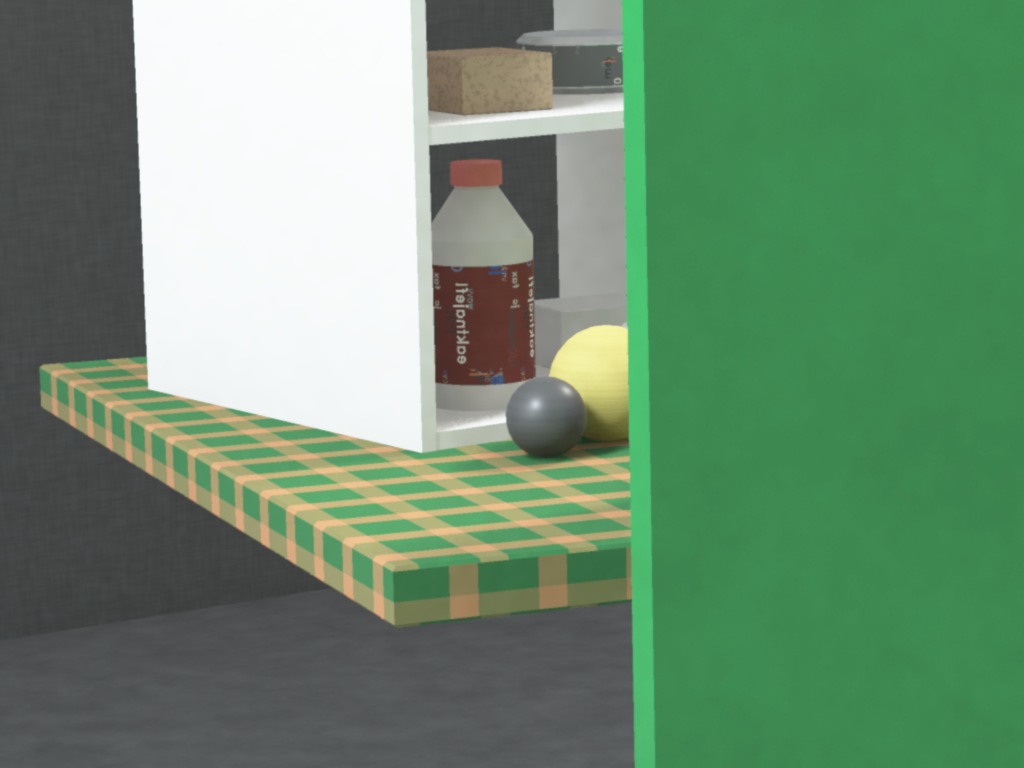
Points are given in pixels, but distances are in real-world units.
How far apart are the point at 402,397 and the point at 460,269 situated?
0.312 ft

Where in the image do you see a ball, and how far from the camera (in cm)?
[546, 417], 189.0 cm

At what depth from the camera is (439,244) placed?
200.4 centimetres

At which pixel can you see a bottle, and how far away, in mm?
[481, 293], 1999 mm

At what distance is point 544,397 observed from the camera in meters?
1.89

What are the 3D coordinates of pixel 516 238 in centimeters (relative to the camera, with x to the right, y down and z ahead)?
(0.3, -8.4, 200.4)

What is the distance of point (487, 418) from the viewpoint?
1.99 meters

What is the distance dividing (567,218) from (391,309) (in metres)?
0.42

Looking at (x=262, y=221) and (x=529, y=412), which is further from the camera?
(x=262, y=221)

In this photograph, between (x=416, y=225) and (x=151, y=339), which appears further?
(x=151, y=339)

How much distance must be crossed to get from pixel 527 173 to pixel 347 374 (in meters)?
2.92

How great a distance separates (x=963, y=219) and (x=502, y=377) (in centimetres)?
68.8

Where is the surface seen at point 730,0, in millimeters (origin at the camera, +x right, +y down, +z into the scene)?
(82, -144, 1300)

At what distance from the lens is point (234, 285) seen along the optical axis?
2082 millimetres

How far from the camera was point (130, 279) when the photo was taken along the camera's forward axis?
4.57 meters

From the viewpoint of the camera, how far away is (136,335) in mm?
4583

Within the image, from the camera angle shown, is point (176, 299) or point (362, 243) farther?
point (176, 299)

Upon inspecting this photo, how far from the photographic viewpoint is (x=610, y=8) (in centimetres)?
228.2

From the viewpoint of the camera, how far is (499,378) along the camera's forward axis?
6.592 ft
